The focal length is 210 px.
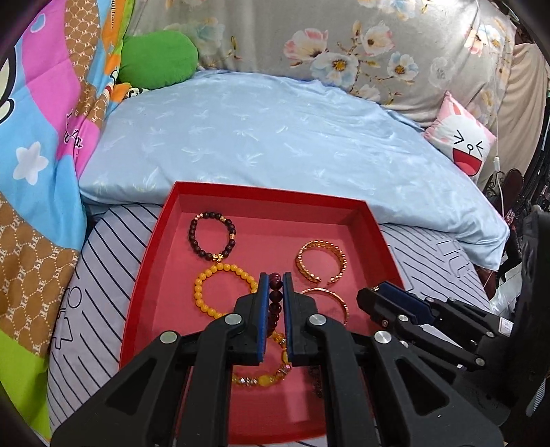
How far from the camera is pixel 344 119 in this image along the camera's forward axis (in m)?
0.565

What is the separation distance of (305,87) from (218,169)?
2.252 ft

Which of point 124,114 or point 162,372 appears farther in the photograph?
point 124,114

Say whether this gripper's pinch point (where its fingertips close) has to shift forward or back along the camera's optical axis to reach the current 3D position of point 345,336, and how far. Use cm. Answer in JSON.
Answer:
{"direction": "back", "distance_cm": 6.4}

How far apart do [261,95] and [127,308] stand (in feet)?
2.088

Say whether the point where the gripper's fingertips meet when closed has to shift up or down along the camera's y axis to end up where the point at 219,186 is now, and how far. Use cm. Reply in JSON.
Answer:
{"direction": "up", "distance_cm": 7.6}

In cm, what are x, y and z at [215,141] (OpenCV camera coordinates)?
(-9.7, -13.2, 31.4)

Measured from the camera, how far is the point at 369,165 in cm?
36.6

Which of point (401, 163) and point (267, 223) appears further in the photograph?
point (401, 163)

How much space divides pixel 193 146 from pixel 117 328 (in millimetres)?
265

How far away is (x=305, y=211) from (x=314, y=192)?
31 millimetres

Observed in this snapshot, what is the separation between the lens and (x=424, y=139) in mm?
742

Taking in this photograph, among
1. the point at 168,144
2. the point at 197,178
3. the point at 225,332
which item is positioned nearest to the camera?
the point at 225,332

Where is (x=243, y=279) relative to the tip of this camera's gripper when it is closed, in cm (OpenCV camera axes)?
(-3.1, 2.1, 7.5)

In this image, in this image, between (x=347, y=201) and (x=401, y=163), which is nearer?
(x=347, y=201)

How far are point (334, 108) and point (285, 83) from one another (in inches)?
9.51

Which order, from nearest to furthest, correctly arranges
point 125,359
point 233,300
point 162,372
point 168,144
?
point 162,372, point 125,359, point 233,300, point 168,144

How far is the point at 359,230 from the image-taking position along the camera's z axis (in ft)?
0.851

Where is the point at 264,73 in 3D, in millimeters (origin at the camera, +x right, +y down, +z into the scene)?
(-45, -661, 765)

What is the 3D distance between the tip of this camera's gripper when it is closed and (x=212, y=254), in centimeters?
10.4

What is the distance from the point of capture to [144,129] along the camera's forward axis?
1.020 ft

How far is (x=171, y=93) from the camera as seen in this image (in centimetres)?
49.6

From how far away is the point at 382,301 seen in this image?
0.426 ft

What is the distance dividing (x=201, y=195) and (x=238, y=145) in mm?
127

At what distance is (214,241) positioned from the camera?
23.0 cm

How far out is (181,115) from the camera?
375 millimetres

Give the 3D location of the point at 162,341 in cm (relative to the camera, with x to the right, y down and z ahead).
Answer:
(-4.1, 4.3, 6.0)
